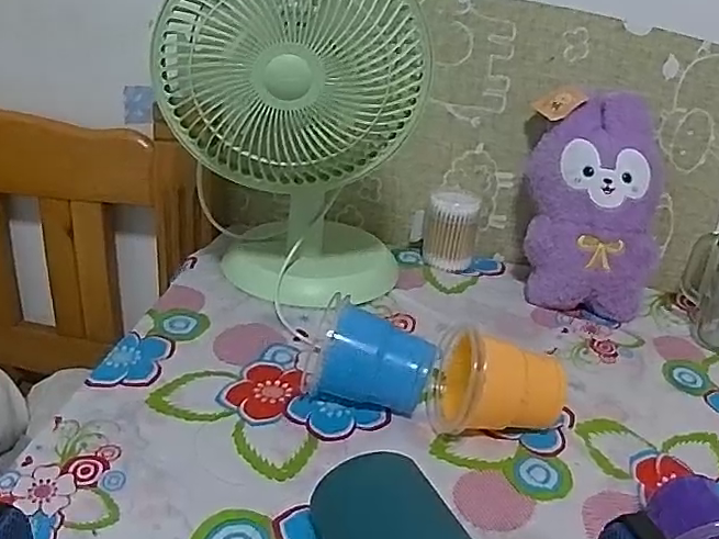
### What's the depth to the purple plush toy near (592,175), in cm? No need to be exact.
59 cm.

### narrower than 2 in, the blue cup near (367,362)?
No.

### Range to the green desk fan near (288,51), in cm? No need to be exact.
46 cm.

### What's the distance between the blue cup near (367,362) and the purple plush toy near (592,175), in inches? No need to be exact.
12 in.

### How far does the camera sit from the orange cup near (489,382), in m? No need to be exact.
0.42 m.

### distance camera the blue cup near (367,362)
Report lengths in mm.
452 mm.

